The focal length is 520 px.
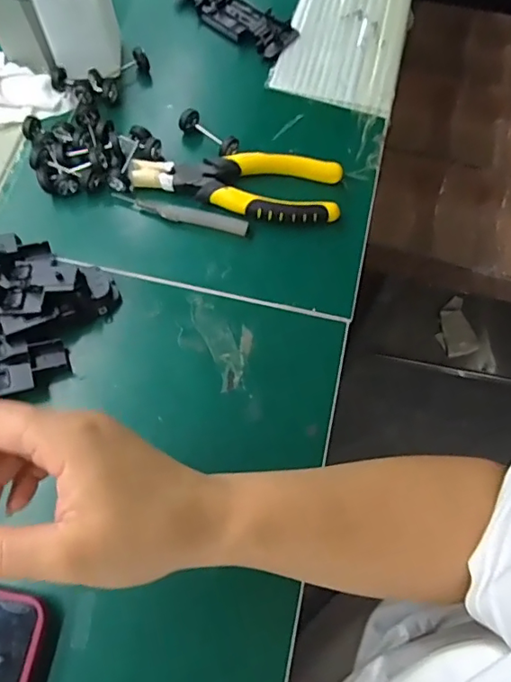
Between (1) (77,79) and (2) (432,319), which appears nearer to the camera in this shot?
(1) (77,79)

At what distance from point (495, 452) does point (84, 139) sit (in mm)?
978

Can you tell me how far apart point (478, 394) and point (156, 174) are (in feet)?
2.902

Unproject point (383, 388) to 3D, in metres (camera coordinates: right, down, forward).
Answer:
(0.260, 0.096, 1.061)

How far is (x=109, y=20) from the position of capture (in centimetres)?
43.7

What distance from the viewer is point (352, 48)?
48.1 centimetres

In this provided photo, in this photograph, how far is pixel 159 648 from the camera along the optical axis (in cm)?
32.5

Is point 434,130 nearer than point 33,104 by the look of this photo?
No

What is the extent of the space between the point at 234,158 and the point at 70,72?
16.7cm

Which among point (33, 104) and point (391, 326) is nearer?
point (33, 104)

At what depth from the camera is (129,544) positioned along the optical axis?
0.221 metres

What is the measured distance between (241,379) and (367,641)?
0.210m

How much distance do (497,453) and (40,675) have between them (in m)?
0.986

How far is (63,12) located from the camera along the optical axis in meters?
0.409

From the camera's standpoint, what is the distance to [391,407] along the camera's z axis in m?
1.062

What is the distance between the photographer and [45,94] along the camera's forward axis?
1.458 feet

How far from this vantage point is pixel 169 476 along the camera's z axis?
0.243 metres

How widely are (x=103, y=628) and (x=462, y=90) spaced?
75.9cm

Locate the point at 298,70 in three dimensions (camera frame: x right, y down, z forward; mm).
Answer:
(38, -243, 469)

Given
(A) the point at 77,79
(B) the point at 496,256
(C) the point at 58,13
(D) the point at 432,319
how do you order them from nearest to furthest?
(C) the point at 58,13
(A) the point at 77,79
(B) the point at 496,256
(D) the point at 432,319

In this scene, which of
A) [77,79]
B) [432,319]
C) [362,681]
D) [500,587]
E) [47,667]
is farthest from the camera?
[432,319]

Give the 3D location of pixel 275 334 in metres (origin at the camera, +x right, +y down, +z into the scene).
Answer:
(0.015, -0.005, 0.387)

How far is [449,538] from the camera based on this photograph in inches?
11.54
